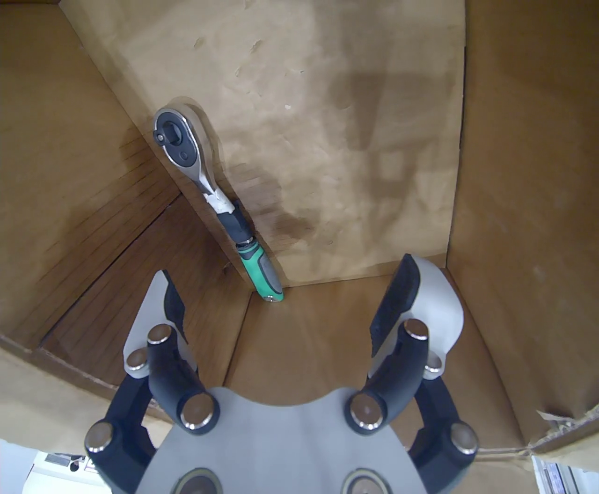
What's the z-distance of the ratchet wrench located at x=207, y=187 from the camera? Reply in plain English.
The estimated depth of the ratchet wrench located at x=207, y=187 from the camera is 17.5 centimetres.
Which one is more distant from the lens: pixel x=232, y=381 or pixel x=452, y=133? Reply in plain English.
Out of pixel x=232, y=381 and pixel x=452, y=133, the one further from the camera is pixel x=232, y=381.
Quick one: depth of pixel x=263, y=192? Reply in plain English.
The camera sees pixel x=263, y=192 at a depth of 19.3 centimetres.
